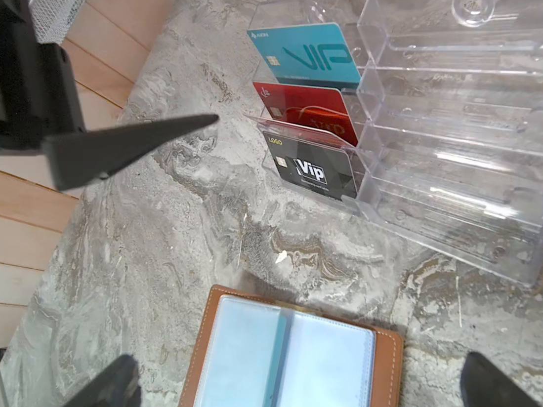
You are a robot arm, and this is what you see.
In camera coordinates, the spot at pixel column 480, row 267 has a depth of 7.1 in.
In camera coordinates, the spot at pixel column 218, row 175 has a depth of 14.6 in.
In camera coordinates, the spot at pixel column 478, row 262 has a depth of 7.2 in.
In camera coordinates, the spot at pixel column 123, row 131 has a depth of 6.0 in.
In camera coordinates, the spot at pixel column 258, row 217 has a depth of 12.2 in.
In camera coordinates, the spot at pixel column 108, row 94 has a depth of 26.2 in.
From the viewpoint of this photo, the spot at pixel column 243, row 178 is 13.5 in away.
